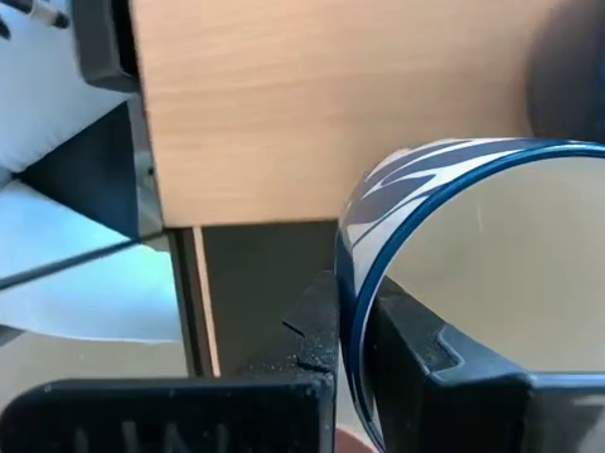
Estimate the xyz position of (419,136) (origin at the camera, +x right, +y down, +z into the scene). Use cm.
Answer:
(5.5, -4.2, 19.0)

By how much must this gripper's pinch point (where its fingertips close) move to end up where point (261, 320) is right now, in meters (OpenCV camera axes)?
(-0.044, 0.047, 0.180)

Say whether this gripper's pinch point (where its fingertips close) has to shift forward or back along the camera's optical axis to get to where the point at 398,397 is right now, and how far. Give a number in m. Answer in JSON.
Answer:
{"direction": "back", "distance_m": 0.037}

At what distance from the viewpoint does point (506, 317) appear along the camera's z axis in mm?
120

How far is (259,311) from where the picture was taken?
0.289 m

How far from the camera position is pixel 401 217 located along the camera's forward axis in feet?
0.299

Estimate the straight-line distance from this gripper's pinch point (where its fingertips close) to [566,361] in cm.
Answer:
6.8

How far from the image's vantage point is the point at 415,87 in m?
0.186

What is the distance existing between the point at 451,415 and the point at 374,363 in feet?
0.119

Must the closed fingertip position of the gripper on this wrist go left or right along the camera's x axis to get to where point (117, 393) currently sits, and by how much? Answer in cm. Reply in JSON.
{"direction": "left", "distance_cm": 3.1}

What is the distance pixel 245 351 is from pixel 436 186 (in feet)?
0.781

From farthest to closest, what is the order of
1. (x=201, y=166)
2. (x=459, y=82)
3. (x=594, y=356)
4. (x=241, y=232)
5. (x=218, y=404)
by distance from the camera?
(x=241, y=232) → (x=201, y=166) → (x=459, y=82) → (x=594, y=356) → (x=218, y=404)

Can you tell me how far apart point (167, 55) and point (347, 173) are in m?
0.112

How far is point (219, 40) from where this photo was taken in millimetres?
206

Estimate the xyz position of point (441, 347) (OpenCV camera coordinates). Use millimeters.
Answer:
(23, 20, 66)

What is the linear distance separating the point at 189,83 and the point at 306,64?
0.063 meters

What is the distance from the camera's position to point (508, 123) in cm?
17.7

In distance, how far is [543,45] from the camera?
168 mm

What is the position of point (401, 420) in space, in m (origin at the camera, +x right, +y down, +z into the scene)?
(0.017, 0.034, 0.071)

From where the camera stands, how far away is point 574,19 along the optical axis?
6.42 inches

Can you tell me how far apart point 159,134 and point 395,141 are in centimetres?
12.6

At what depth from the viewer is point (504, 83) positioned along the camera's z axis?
175 millimetres

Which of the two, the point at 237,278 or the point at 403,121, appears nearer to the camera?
the point at 403,121

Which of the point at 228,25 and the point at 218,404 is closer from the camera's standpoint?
the point at 218,404

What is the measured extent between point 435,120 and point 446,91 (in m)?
0.013

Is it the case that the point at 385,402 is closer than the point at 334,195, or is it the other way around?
the point at 385,402

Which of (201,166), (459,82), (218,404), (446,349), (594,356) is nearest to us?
(218,404)
